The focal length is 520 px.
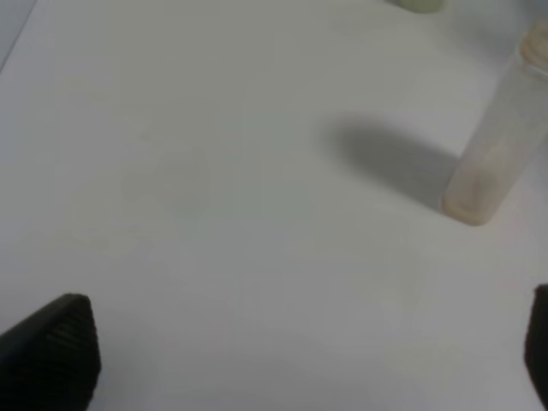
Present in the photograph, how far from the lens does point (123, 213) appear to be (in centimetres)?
38.7

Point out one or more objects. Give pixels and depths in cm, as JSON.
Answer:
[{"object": "bottle", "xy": [497, 154], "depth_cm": 34.5}]

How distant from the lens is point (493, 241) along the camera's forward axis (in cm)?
39.7

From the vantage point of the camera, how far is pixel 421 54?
20.39 inches

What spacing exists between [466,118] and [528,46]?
180 mm

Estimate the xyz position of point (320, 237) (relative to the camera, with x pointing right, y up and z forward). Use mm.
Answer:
(31, -22, 387)

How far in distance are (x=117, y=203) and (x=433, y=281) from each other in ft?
0.785

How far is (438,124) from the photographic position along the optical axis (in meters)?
0.463

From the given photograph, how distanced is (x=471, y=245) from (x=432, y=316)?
2.77 inches

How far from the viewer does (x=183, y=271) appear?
364 millimetres

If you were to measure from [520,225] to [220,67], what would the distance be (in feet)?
0.961

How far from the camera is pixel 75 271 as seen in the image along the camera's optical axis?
35.8cm

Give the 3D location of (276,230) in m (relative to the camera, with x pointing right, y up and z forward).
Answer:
(-0.002, -0.016, 0.388)

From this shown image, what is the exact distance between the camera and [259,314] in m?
0.350

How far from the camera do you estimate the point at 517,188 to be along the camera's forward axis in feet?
1.406

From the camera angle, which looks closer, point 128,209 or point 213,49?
point 128,209

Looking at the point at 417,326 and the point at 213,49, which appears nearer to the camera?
the point at 417,326
